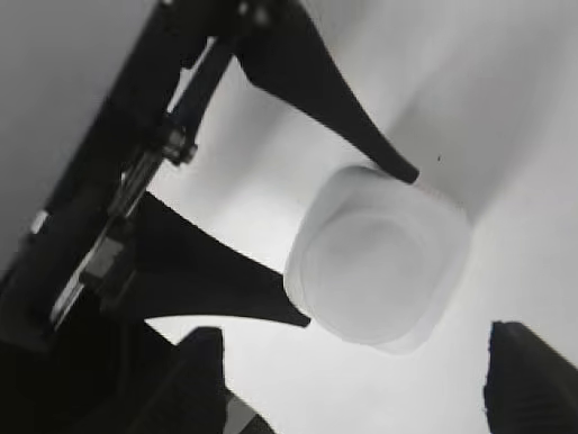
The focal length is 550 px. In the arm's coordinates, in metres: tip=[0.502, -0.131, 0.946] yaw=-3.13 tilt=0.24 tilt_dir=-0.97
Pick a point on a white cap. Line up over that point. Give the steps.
White cap: at (378, 253)
Going straight down, the gripper lands at: (374, 302)
Gap right in the image ≈ 0.001 m
Gap up in the image ≈ 0.015 m
Image right, in the arm's axes = (cos(yaw), sin(yaw)) = (cos(-3.13), sin(-3.13)) = (-1.000, -0.012)
Image up, in the arm's axes = (-sin(yaw), cos(yaw)) = (0.012, -1.000)
Move = gap right × image right + gap up × image up = 0.001 × (-1.000, -0.012) + 0.015 × (0.012, -1.000) = (-0.001, -0.015) m
Goal = tip + move = (0.502, -0.131) + (-0.001, -0.015) = (0.501, -0.146) m
Distance to move = √((-0.001)² + (-0.015)²) = 0.015 m
Lined up before the move (within 0.02 m)? 0.015 < 0.02, so yes
